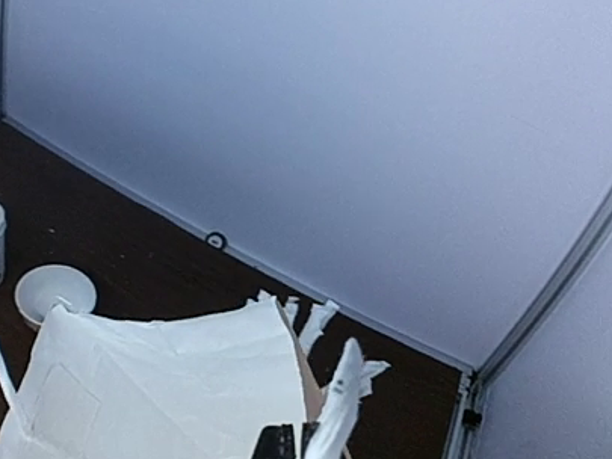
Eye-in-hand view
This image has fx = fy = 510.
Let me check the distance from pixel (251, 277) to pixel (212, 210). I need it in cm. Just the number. 14.6
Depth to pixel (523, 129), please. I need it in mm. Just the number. 653
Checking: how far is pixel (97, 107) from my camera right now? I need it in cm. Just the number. 92.8
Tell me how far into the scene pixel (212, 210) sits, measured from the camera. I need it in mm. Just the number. 936
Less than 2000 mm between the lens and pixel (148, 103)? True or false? true
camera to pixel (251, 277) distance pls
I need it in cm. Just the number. 89.8
